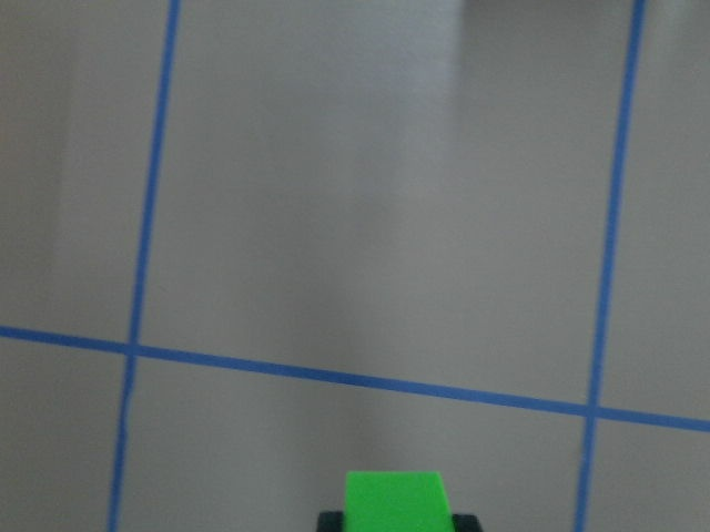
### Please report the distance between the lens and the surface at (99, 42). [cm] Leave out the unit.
45.8

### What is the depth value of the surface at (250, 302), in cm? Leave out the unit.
45.0

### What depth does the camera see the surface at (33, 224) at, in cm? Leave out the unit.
45.8

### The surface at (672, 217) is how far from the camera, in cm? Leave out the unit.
43.7

